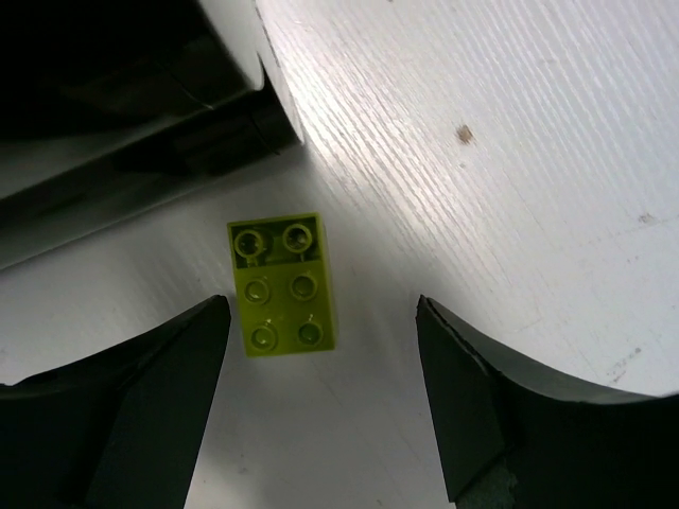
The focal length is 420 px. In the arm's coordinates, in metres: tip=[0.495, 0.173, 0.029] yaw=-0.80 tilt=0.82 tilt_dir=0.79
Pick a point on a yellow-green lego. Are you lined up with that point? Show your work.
Yellow-green lego: pixel (284, 284)
Spot straight below the gripper: (322, 307)
Offset right in the image ≈ -0.012 m
Offset up in the image ≈ 0.009 m
Image right, in the arm's axes = (cos(yaw), sin(yaw)) = (cos(-0.80), sin(-0.80)) = (0.697, -0.717)
Image up, in the arm's axes = (-sin(yaw), cos(yaw)) = (0.717, 0.697)
Move = offset right × image right + offset up × image up = -0.012 × (0.697, -0.717) + 0.009 × (0.717, 0.697) = (-0.002, 0.015) m
New position = tip + move = (0.495, 0.173) + (-0.002, 0.015) = (0.493, 0.188) m
Length of the move = √((-0.002)² + 0.015²) = 0.015 m
Lined up (within 0.02 m)? 0.015 < 0.02, so yes
